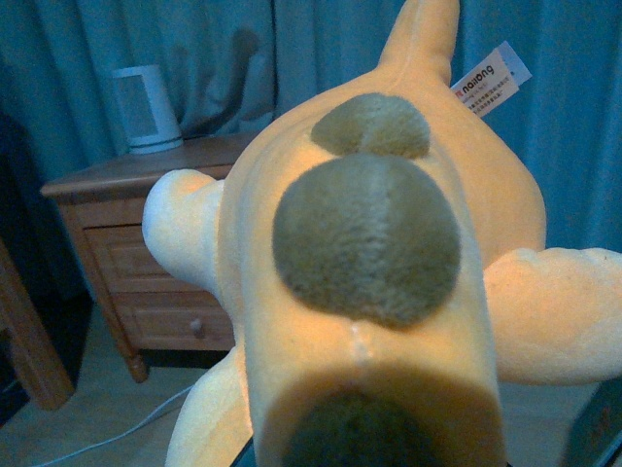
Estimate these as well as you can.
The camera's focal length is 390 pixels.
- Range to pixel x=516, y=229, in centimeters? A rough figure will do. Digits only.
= 12
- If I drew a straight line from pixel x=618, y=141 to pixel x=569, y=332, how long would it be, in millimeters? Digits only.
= 911
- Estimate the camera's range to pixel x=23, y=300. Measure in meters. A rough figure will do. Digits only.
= 0.81
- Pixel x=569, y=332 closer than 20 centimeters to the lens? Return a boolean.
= true
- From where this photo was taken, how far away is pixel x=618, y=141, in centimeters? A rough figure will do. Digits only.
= 78
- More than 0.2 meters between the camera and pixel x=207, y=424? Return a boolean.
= false
